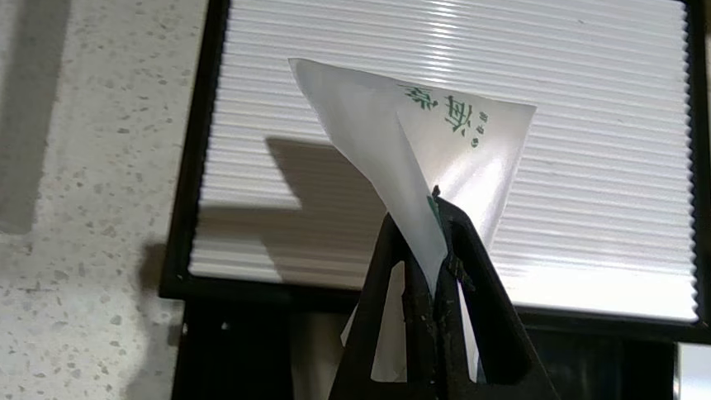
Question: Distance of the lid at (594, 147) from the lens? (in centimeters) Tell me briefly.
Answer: The estimated depth of the lid at (594, 147) from the camera is 22.7 cm.

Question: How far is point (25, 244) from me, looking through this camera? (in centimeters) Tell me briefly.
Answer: Measured from the camera, point (25, 244) is 25.5 cm away.

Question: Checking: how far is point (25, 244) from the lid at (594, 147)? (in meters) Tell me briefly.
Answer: The actual distance between point (25, 244) and the lid at (594, 147) is close to 0.263 m.

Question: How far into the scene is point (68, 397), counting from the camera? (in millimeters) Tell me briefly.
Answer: Point (68, 397) appears at a camera distance of 238 mm.

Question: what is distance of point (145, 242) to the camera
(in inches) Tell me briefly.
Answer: Point (145, 242) is at a depth of 10.2 in.

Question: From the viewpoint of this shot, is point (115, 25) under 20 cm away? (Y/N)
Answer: N

